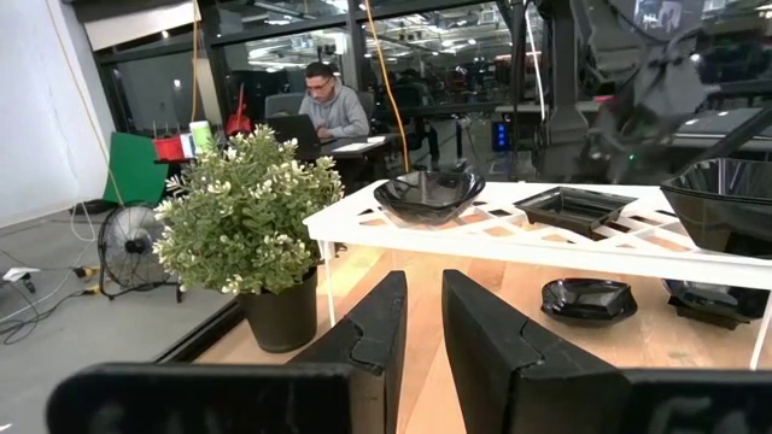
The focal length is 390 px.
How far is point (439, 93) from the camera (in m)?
3.480
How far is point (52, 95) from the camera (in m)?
3.656
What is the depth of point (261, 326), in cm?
38.4
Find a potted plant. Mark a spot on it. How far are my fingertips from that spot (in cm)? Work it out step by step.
Where the fingertips would meet: pixel (425, 289), depth ~ 11.0 cm
Potted plant: pixel (252, 229), depth ~ 31.1 cm
Ahead = object depth - fingertip depth = 31.1 - 11.0 = 20.1 cm
Right of the fingertips ~ -11.9 cm
Down from the fingertips ~ -1.2 cm
Distance = sqrt(ahead**2 + right**2 + down**2) = sqrt(20.1**2 + (-11.9)**2 + (-1.2)**2) = 23.4 cm
